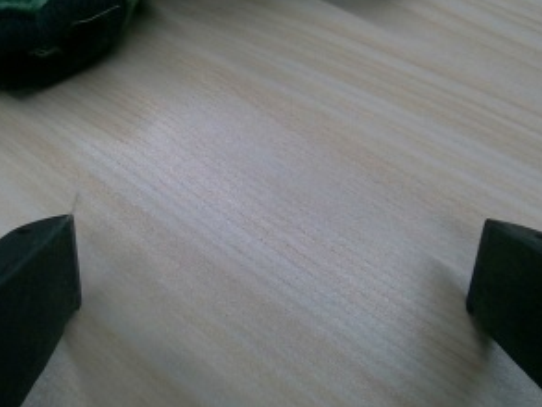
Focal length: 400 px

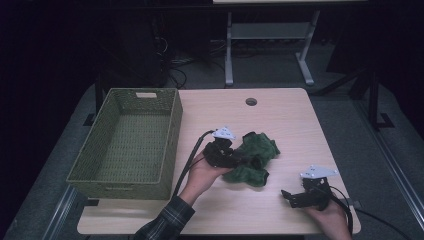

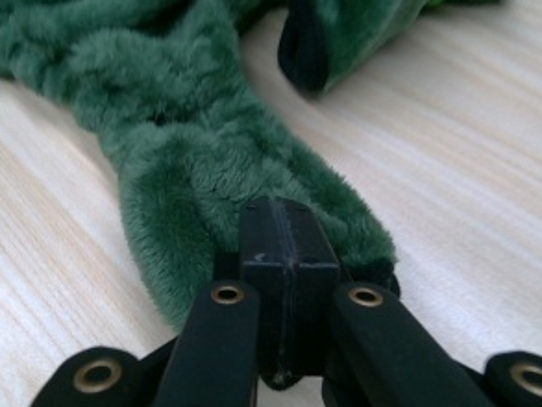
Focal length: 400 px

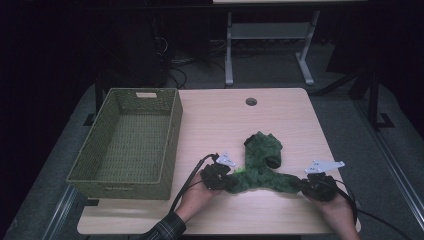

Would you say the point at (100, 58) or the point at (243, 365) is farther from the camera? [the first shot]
Of the point at (100, 58) and the point at (243, 365), the one farther from the camera is the point at (100, 58).
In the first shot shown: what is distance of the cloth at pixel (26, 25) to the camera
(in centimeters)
The distance from the camera to the cloth at pixel (26, 25) is 10.0 centimeters.
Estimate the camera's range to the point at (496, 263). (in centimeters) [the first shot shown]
The distance between the camera and the point at (496, 263) comes out to 7.9 centimeters.
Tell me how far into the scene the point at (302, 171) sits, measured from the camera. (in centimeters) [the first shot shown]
The distance between the camera and the point at (302, 171) comes out to 11.5 centimeters.
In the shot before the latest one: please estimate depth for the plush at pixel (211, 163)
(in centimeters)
The camera is separated from the plush at pixel (211, 163) by 10.6 centimeters.
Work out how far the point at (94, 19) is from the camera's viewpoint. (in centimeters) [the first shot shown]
The point at (94, 19) sits 10.9 centimeters from the camera.
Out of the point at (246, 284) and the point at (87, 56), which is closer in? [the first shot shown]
Of the point at (246, 284) and the point at (87, 56), the one in front from the camera's view is the point at (246, 284).
